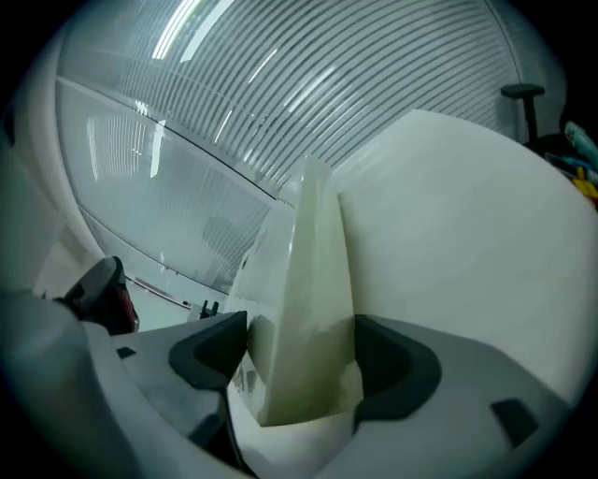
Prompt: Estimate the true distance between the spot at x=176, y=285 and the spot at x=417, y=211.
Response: approx 169.7 cm

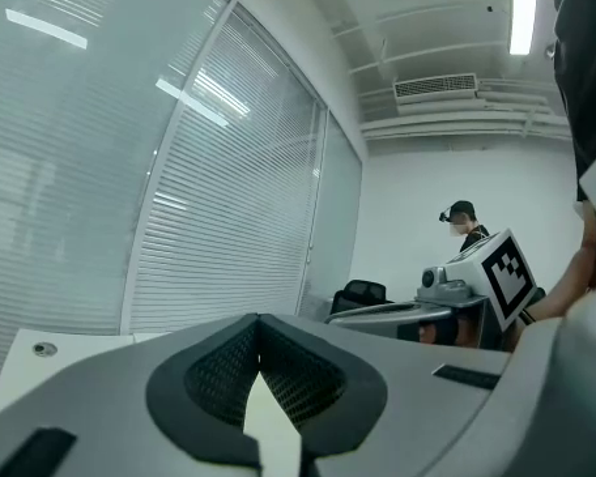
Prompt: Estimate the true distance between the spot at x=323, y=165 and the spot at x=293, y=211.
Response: approx 47.9 cm

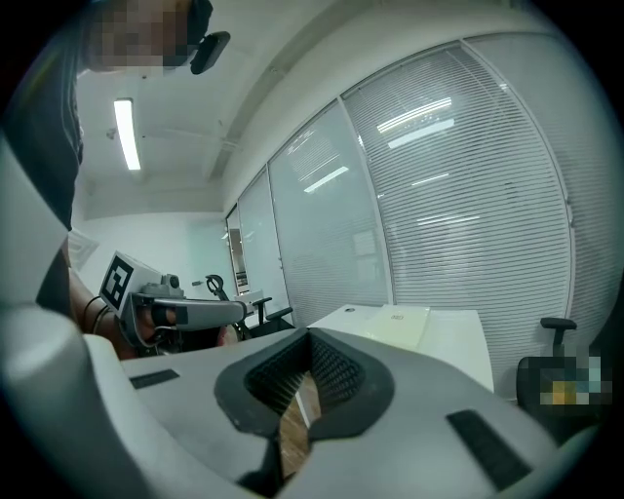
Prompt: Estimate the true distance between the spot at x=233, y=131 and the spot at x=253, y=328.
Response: approx 292.8 cm

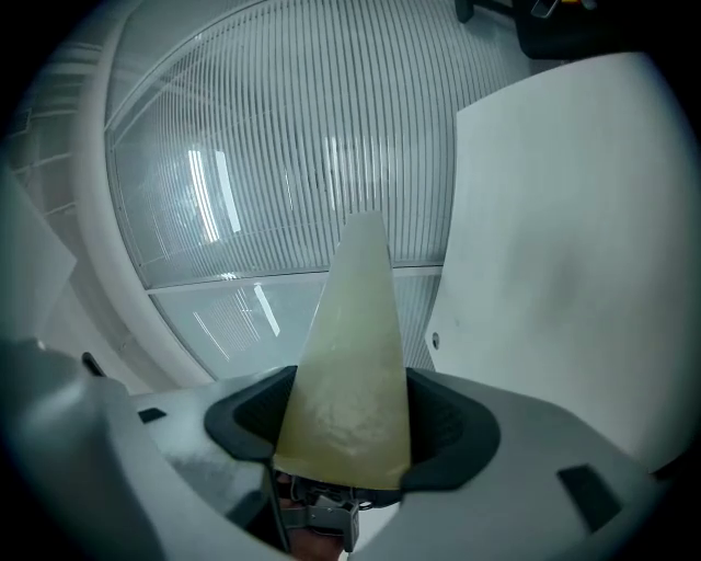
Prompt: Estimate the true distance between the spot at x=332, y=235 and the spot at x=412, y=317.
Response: approx 42.7 cm

